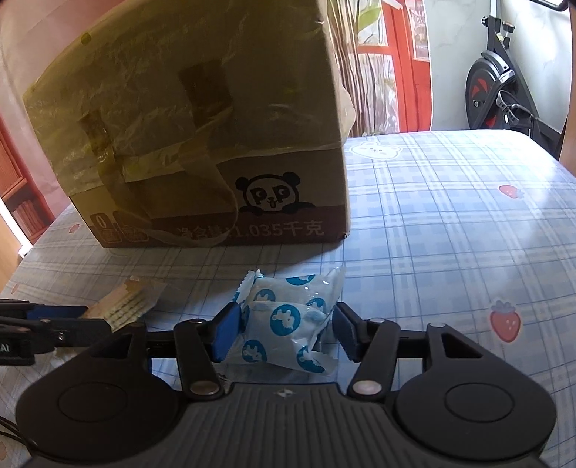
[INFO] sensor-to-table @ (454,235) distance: 7.5 in
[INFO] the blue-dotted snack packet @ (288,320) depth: 4.5 in
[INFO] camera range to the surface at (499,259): 6.4 in
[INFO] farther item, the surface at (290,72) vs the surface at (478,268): the surface at (478,268)
